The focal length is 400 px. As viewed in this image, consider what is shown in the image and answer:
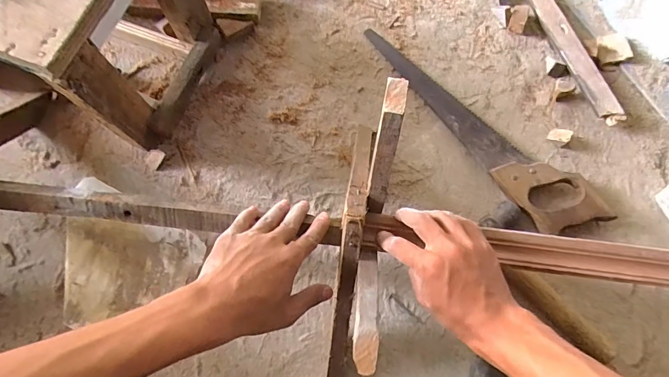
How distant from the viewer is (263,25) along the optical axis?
25.62 inches

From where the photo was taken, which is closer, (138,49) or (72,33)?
(72,33)

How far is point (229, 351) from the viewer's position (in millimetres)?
503

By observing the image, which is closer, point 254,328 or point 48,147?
point 254,328

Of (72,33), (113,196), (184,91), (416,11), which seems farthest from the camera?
(416,11)

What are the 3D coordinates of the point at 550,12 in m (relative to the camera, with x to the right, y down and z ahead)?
(0.337, -0.275, 0.630)

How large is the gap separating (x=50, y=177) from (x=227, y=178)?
255mm

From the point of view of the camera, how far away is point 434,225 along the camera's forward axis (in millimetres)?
386

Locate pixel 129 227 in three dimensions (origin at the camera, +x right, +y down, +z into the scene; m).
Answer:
(-0.278, 0.053, 0.549)

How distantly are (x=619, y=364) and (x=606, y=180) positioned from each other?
243mm

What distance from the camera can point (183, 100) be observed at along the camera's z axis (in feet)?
1.93

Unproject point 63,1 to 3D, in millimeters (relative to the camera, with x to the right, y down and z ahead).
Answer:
(-272, -187, 405)

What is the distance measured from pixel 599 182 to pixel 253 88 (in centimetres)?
52.3

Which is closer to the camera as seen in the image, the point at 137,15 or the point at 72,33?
the point at 72,33

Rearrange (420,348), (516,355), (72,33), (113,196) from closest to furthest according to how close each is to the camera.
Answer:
(516,355)
(72,33)
(113,196)
(420,348)

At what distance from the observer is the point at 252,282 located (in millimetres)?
344

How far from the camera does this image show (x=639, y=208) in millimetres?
557

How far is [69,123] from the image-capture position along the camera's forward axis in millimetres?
593

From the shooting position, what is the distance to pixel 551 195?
1.876ft

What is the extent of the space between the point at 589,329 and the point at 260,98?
533 mm

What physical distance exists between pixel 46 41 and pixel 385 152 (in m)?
0.35

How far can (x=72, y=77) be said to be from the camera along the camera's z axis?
40.8cm
